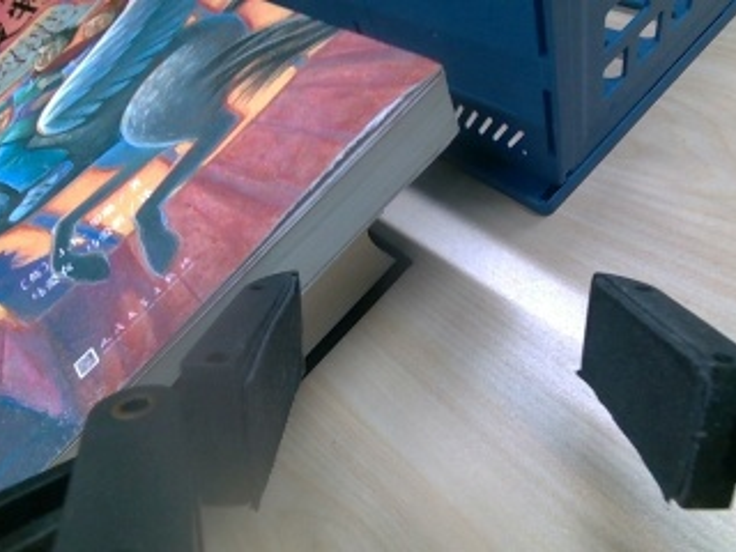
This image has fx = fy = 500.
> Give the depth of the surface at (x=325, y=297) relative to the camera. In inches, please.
Its depth is about 7.0 in.
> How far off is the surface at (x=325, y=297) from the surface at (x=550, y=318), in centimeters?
Around 7.6 cm.
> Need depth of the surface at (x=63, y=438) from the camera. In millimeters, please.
It's about 82 mm away.
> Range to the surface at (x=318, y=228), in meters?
Maybe 0.111 m.
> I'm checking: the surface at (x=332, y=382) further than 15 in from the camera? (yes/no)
No.
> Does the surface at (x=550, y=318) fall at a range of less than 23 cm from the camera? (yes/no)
Yes.
